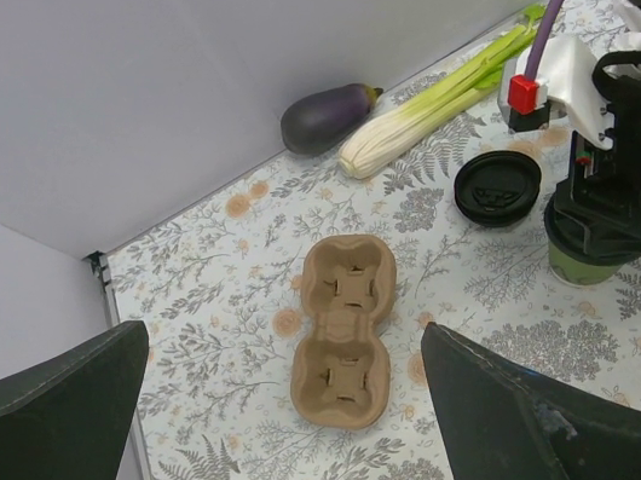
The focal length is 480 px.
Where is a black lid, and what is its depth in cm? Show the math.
Position in the image: (498, 184)
Edges: (455, 189), (538, 189)
Size in the image = 538 - 455 = 83 px
Real size ≈ 8.9 cm
Depth = focal length · real size / size in the image = 480 · 8.9 / 83 = 51.5 cm
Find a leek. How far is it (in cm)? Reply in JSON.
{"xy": [391, 133], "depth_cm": 61.3}
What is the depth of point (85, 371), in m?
0.105
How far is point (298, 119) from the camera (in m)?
0.631
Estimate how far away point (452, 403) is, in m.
0.125
